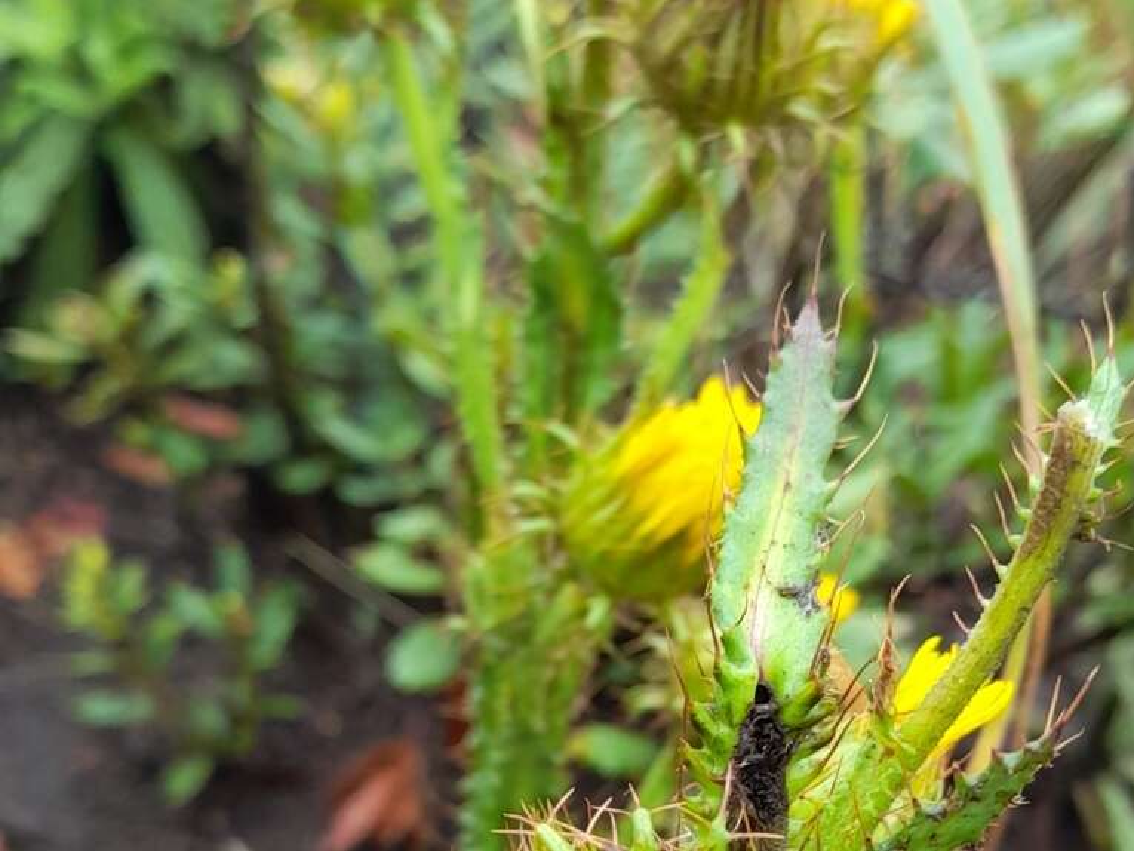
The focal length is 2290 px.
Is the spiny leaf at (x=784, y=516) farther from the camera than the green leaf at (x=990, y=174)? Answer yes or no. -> No.
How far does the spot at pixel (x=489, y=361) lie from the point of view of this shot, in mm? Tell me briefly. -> The depth is 255 millimeters.
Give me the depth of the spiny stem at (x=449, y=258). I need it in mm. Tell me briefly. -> Roughly 251 millimeters.
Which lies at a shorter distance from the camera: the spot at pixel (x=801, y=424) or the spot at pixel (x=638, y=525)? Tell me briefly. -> I'd say the spot at pixel (x=801, y=424).
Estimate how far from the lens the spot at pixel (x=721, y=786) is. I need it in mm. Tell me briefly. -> I'd say 164 millimeters.
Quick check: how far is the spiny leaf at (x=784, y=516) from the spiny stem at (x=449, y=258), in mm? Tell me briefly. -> It's about 100 millimeters.
